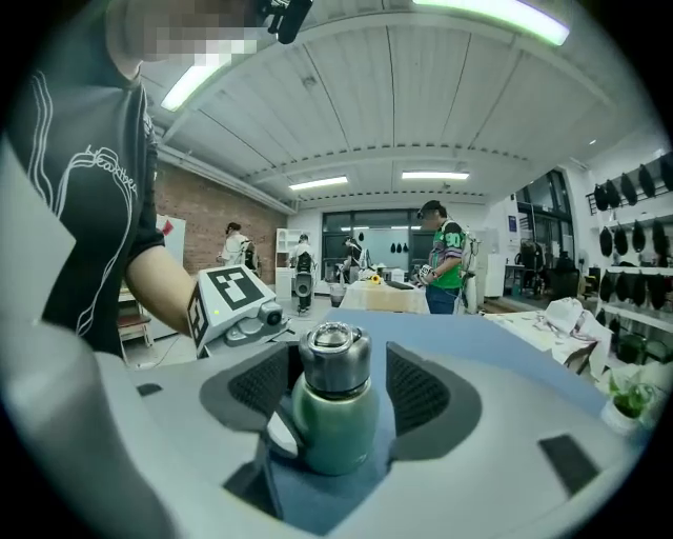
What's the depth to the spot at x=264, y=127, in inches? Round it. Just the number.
68
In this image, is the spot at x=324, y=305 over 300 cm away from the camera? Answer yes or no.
Yes.
